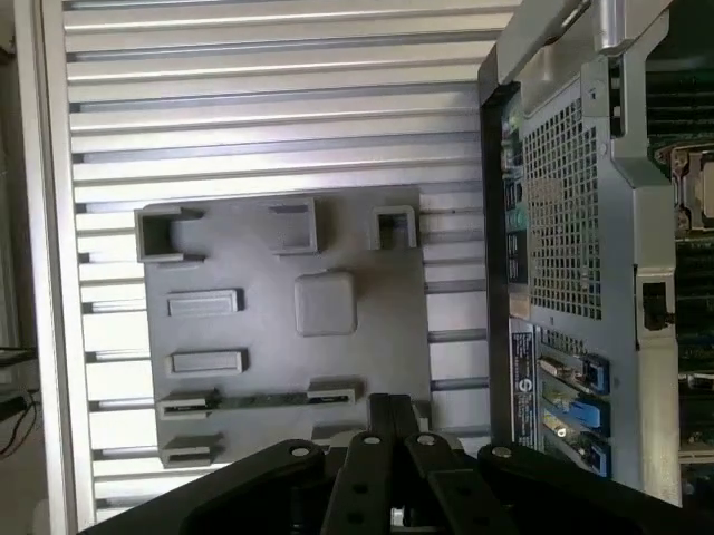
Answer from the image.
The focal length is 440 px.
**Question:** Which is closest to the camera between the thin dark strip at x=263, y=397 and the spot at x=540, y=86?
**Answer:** the spot at x=540, y=86

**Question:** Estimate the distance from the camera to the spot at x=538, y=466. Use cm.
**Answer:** 9.5 cm

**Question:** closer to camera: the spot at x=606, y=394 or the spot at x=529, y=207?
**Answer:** the spot at x=606, y=394

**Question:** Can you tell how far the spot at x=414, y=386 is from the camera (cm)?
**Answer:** 34.7 cm

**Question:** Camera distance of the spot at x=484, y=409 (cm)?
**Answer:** 35.2 cm

